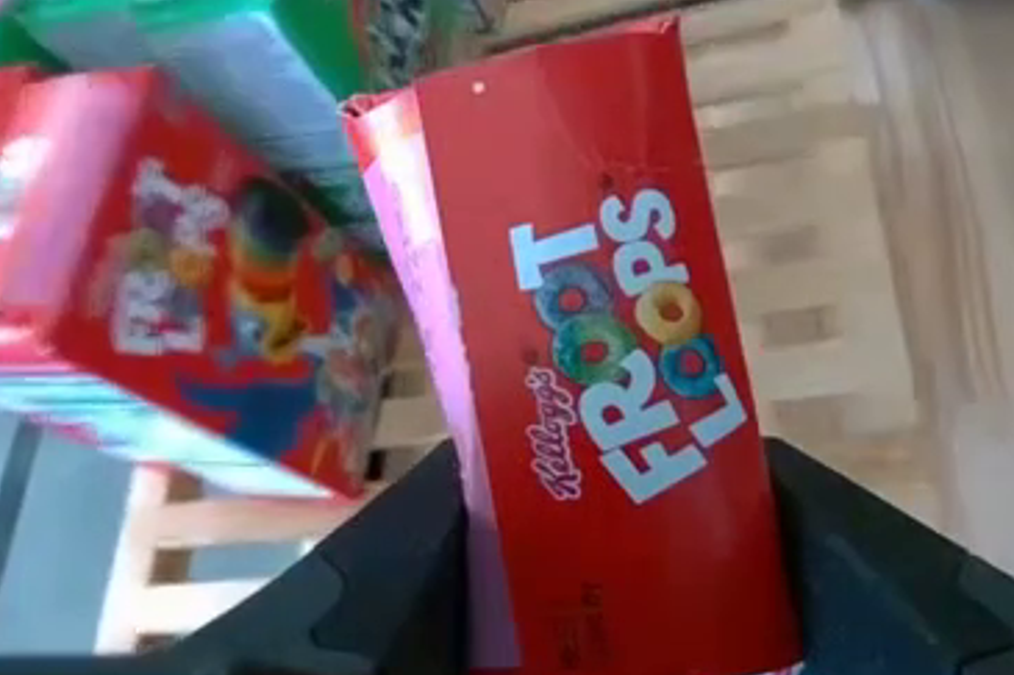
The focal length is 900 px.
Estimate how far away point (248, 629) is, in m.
0.061
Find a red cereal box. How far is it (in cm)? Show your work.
Pixel: (526, 154)
Edges: (443, 402), (737, 341)
Size in pixels = √((737 - 443)² + (402 - 341)²) = 300 px
True size ≈ 3.0 cm
Distance = focal length × true size / size in pixels = 900 × 3.0 / 300 = 9.0 cm
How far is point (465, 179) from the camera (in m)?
0.090
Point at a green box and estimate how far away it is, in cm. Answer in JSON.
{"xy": [298, 6], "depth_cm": 21.0}
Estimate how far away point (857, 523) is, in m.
0.082
